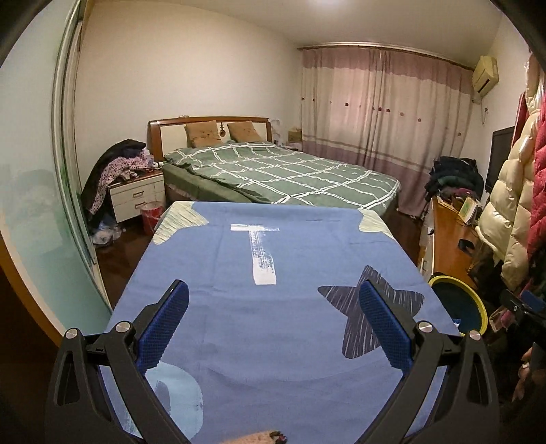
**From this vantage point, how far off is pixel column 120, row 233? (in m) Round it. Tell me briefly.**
Somewhere near 1.7m.

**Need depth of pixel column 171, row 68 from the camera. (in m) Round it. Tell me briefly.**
Estimated at 1.8m.

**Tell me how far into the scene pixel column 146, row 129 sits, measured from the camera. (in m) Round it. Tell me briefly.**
Pixel column 146, row 129 sits about 1.9m away.

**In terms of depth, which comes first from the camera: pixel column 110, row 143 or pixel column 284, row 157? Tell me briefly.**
Pixel column 110, row 143 is the nearer one.

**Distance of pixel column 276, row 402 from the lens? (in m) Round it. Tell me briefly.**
Close to 0.2m.

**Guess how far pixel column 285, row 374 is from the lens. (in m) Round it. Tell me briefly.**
Roughly 0.2m.

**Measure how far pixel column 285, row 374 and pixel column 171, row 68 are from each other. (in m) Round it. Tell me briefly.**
About 2.8m apart.

